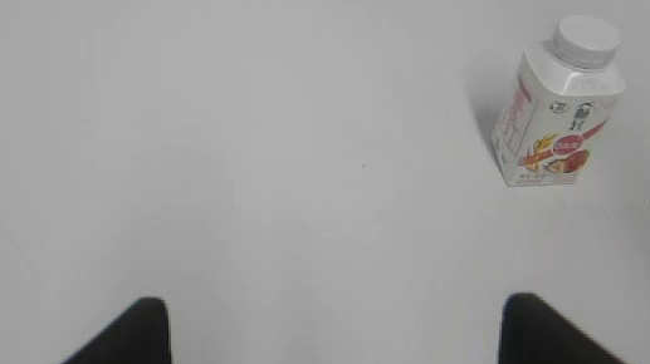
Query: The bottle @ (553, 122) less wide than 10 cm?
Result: Yes.
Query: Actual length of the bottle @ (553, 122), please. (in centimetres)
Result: Approximately 12.5 cm.
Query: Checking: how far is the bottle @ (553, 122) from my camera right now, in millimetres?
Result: Approximately 410 mm.
